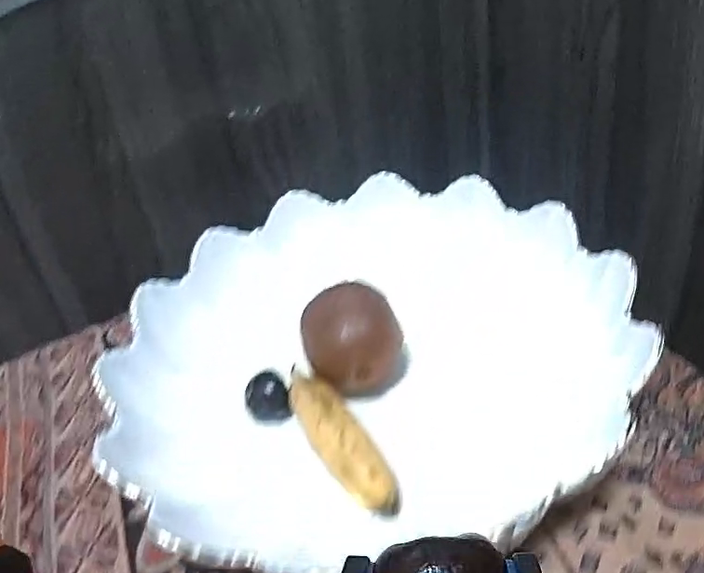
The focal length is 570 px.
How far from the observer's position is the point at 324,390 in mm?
288

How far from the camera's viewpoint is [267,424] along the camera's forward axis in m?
0.31

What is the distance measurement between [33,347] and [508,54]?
0.51 m

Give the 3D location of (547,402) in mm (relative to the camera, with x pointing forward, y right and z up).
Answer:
(280, 100, -58)

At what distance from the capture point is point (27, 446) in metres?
0.34

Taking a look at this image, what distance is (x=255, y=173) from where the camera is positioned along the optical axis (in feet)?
1.65

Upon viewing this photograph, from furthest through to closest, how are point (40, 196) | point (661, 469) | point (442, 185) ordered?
point (442, 185) > point (40, 196) > point (661, 469)

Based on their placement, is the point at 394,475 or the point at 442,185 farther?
the point at 442,185

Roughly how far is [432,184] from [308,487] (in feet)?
1.26

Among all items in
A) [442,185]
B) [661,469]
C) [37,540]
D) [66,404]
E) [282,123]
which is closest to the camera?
[661,469]

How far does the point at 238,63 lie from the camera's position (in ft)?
1.47

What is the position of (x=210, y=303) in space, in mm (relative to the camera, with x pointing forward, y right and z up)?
(360, -89, -8)

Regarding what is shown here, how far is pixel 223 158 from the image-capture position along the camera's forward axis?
0.48 m

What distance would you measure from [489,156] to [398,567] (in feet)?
1.73

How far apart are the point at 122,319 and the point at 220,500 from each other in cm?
22.9

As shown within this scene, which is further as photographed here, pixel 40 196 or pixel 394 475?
pixel 40 196

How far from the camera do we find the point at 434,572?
9.9 centimetres

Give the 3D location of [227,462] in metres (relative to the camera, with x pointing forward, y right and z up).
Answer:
(0.290, -0.068, -0.090)

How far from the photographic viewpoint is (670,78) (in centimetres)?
31.7

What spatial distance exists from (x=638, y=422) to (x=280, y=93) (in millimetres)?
378

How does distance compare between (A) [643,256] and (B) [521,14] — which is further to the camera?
(B) [521,14]

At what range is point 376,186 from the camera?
0.39 meters

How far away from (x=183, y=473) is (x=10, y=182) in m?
0.31
